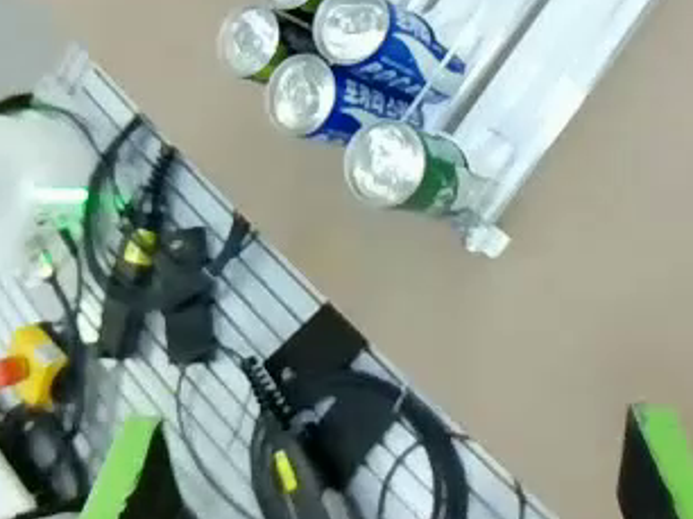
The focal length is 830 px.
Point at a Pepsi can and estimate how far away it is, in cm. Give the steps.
Location: (315, 103)
Edges: (317, 138), (347, 75)
Size in pixels = √((347 − 317)² + (138 − 75)²) = 70 px
Actual size ≈ 4.3 cm
Depth = focal length × actual size ÷ size in pixels = 830 × 4.3 ÷ 70 = 51.0 cm
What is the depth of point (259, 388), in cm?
79.4
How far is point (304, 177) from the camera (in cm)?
67.0
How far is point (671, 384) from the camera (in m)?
0.529
